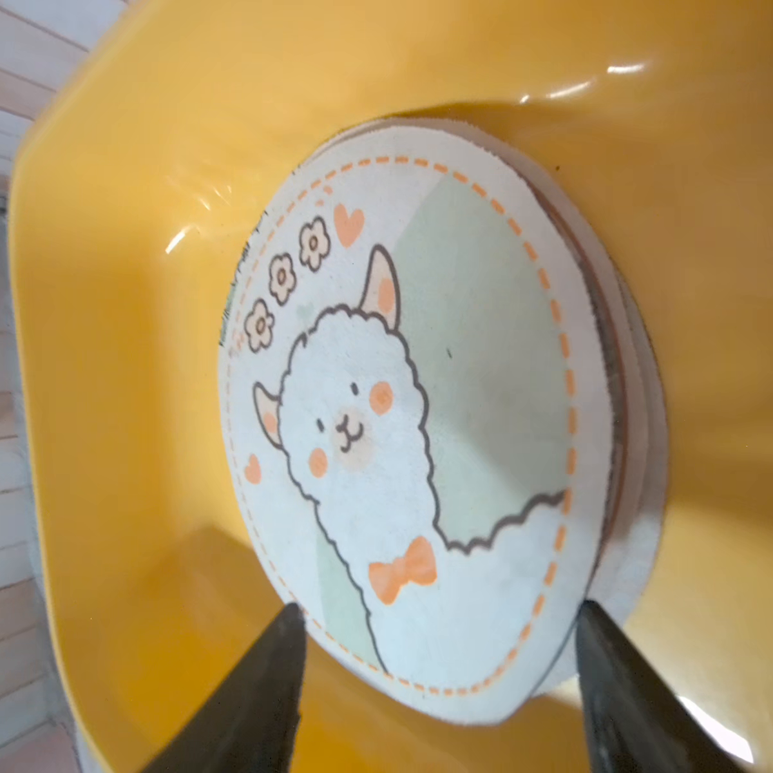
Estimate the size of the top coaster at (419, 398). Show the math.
Actual span ≈ 16.9 cm
Opposite edges: (409, 704), (428, 128)
Apparent span = √((428 − 409)² + (704 − 128)²) = 576 px
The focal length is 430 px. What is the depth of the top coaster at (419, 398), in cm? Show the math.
Distance = focal length × actual span ÷ apparent span = 430 × 16.9 ÷ 576 = 12.6 cm
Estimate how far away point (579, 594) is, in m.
0.105
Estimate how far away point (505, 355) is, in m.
0.112
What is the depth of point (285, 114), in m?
0.152
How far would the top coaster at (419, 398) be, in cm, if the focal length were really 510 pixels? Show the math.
Distance = focal length × actual span ÷ apparent span = 510 × 16.9 ÷ 576 = 15.0 cm
